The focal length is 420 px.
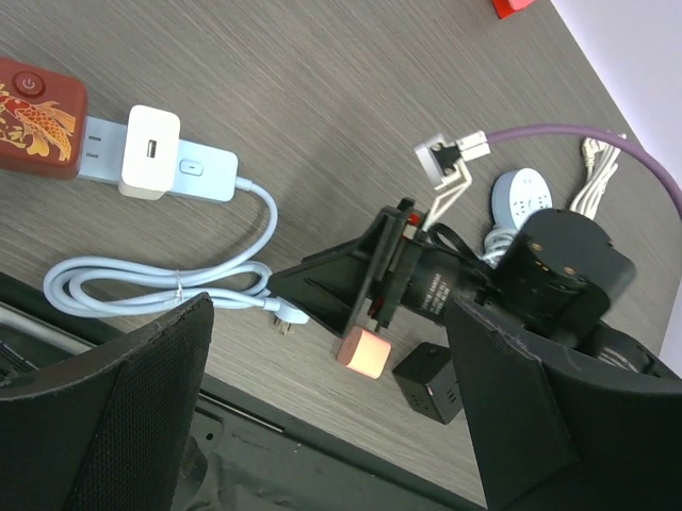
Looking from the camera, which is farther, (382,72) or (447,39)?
(447,39)

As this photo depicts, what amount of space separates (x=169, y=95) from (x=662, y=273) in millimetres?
938

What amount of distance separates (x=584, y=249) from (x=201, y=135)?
1.036 feet

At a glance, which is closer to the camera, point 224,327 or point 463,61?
point 224,327

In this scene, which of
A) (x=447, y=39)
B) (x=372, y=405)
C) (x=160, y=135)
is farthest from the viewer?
(x=447, y=39)

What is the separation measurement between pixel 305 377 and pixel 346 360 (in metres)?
0.05

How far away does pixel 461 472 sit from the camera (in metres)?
0.54

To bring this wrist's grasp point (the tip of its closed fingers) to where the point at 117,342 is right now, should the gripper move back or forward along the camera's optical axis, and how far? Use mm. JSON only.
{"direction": "back", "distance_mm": 48}

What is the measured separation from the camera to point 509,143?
23.04 inches

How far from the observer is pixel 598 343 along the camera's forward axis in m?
0.28

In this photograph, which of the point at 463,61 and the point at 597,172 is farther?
the point at 597,172

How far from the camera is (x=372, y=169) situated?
1.534 ft

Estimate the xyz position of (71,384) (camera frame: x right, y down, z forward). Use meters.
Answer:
(-0.048, 0.023, 0.074)

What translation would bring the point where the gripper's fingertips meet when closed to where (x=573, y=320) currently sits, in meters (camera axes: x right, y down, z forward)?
(0.147, 0.021, 0.108)

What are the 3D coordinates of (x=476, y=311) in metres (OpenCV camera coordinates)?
(0.042, 0.017, 0.129)

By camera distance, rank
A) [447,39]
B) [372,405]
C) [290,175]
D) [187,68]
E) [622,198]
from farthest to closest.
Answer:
1. [622,198]
2. [447,39]
3. [372,405]
4. [290,175]
5. [187,68]

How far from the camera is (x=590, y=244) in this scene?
0.25 m

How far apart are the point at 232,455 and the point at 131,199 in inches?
9.66

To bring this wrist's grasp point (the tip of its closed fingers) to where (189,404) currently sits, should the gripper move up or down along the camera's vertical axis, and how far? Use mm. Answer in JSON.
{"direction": "down", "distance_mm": 26}

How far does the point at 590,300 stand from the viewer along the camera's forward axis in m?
0.24

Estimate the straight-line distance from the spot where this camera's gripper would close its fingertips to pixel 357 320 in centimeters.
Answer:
31.0

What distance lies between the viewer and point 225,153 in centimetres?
35.6

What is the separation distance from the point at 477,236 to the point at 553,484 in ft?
1.63

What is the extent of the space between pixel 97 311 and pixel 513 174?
0.50 m

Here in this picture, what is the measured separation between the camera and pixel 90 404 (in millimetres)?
73

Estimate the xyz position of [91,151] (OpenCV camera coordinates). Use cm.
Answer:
(-18.6, -7.9, 30.7)

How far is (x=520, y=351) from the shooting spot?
95 mm
